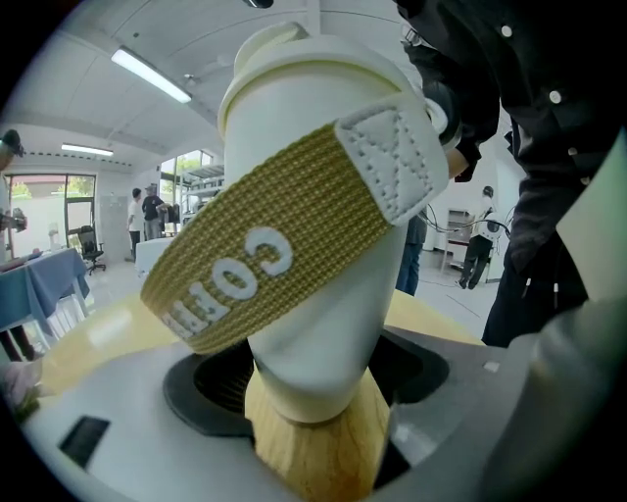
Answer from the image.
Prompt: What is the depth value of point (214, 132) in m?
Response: Approximately 2.22 meters

